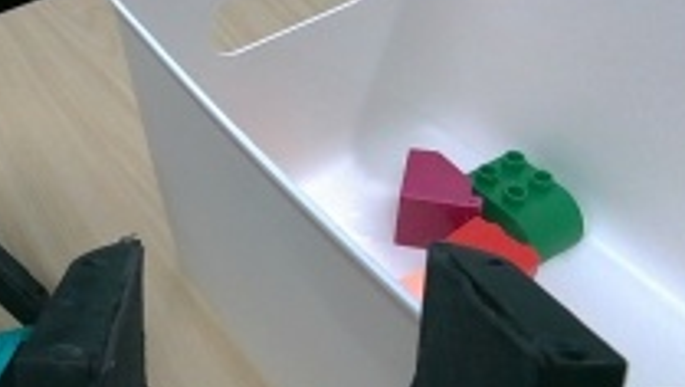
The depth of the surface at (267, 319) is 22.9 cm.
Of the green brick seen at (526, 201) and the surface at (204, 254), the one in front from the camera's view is the surface at (204, 254).
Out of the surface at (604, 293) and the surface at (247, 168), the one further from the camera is the surface at (604, 293).
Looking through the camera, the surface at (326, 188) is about 35.3 cm away.
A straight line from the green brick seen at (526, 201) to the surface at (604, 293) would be 5.0 cm long.
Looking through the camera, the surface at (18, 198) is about 35.3 cm away.
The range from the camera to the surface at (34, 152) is 37.9 cm.
